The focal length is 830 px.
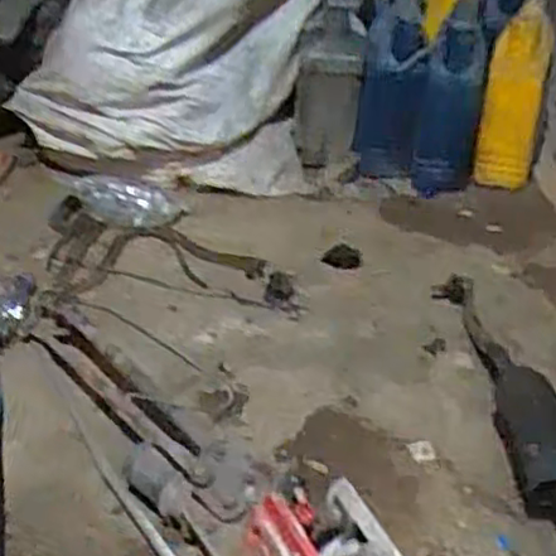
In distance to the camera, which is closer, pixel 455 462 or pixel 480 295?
pixel 455 462

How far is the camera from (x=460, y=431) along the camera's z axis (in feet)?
3.320

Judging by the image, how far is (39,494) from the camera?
3.052ft

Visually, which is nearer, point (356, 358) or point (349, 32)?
point (356, 358)

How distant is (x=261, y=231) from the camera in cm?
138.4

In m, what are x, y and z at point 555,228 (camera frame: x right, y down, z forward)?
(0.445, -0.078, 1.371)

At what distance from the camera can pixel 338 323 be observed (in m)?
1.161

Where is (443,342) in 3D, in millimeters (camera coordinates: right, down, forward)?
(228, 90, 1164)

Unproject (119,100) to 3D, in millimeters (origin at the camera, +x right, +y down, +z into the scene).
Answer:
(-245, -273, 1289)

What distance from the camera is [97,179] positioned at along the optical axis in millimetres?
1326

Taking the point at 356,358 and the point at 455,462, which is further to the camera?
the point at 356,358

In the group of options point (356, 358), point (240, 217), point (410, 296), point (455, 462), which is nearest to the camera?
point (455, 462)

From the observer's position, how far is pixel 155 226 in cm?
132.4

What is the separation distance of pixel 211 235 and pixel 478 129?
1.612ft

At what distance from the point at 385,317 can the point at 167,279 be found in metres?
0.326

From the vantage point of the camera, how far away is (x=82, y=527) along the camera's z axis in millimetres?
905

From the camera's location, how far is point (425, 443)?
1004mm

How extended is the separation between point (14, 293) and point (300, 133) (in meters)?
0.563

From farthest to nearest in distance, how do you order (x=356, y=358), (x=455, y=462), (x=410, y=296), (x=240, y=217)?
(x=240, y=217) > (x=410, y=296) > (x=356, y=358) > (x=455, y=462)

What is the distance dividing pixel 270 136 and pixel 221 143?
110 mm

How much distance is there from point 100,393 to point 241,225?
44.3 centimetres

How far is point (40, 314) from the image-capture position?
44.14 inches

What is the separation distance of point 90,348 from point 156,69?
44.6cm
